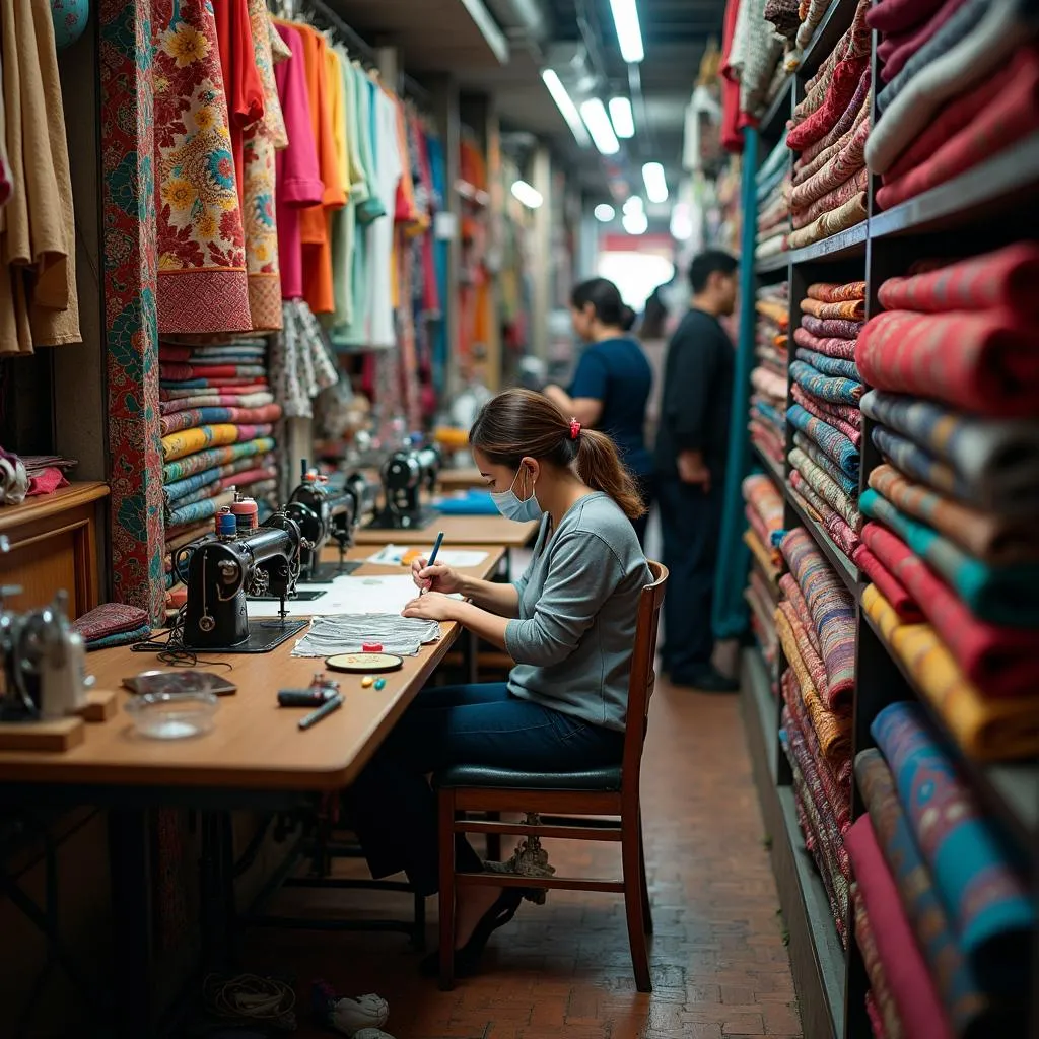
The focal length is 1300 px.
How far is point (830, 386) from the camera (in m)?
3.11
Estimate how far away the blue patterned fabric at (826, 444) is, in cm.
302.7
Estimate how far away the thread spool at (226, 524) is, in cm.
291.0
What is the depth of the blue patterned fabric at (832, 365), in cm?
314.8
